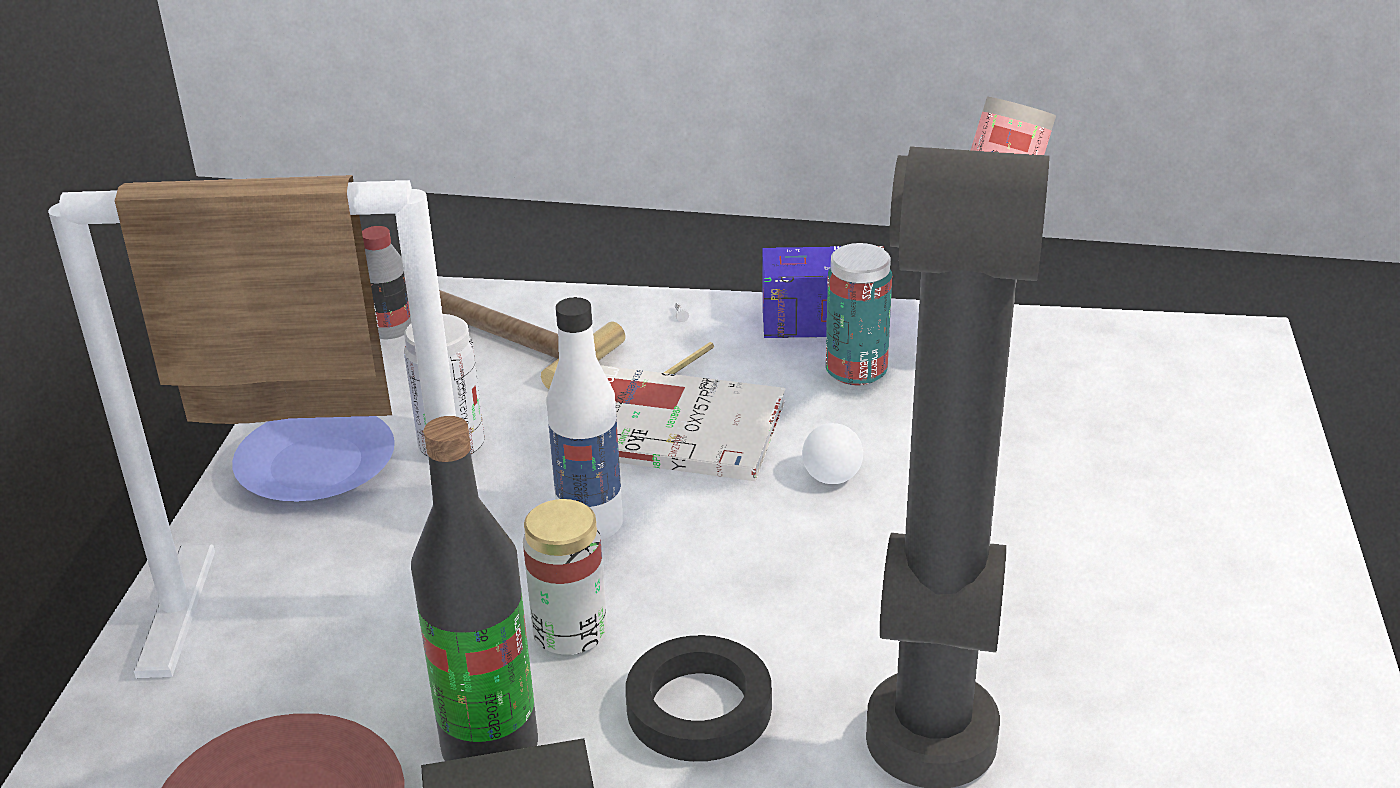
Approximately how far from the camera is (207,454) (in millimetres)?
1911

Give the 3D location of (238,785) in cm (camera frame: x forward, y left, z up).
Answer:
(121.8, 35.0, -29.7)

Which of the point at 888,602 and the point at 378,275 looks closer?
the point at 888,602

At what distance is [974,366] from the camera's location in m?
1.008

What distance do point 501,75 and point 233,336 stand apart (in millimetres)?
2774

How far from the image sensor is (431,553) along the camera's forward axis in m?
1.119

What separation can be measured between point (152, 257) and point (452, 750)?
0.429m

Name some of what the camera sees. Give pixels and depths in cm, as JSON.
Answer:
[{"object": "ball", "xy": [832, 453], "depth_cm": 147.9}]

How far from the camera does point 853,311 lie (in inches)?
62.83

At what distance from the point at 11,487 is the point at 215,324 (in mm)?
424

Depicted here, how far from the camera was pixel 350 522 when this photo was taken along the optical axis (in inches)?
58.47

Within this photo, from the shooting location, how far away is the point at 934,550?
1099 millimetres

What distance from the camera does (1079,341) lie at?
5.612 feet

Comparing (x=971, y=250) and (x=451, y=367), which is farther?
(x=451, y=367)

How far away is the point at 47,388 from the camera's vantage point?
5.068 ft

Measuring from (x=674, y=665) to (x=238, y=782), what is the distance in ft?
1.141

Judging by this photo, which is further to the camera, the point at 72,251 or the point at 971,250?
the point at 72,251

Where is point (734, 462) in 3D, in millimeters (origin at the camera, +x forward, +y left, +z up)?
(1521, -33, -65)
